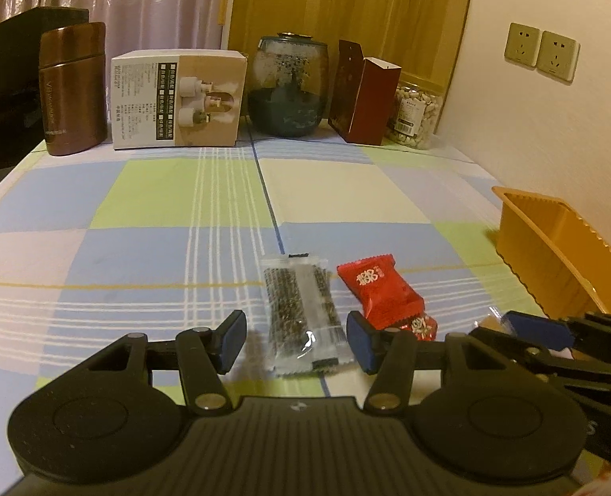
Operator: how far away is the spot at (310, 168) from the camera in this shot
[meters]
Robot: 0.376
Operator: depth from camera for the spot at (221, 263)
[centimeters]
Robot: 22.2
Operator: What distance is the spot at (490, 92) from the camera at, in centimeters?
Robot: 47.4
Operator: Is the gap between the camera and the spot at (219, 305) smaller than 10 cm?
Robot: nope
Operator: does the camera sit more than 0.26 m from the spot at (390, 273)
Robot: nope
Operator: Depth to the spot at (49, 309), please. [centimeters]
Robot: 14.9
